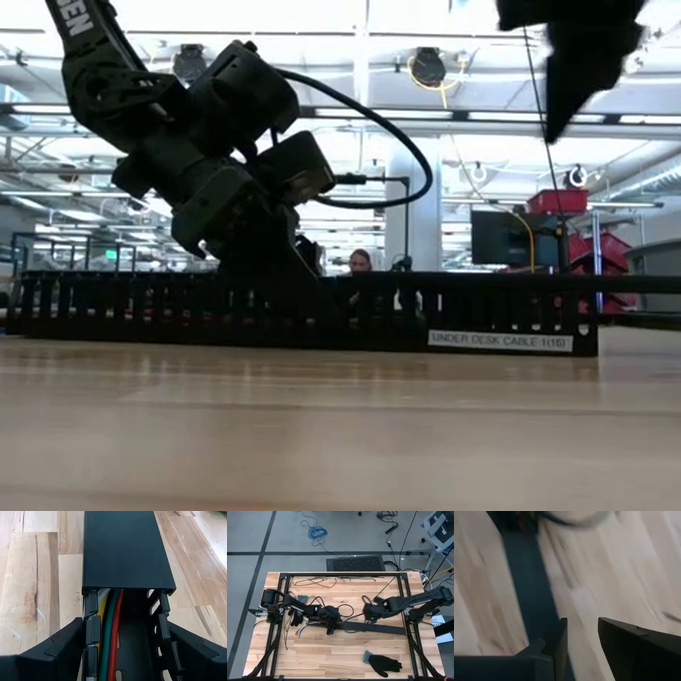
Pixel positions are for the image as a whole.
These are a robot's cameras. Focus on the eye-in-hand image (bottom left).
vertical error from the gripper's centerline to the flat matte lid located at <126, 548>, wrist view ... Up 5 centimetres.
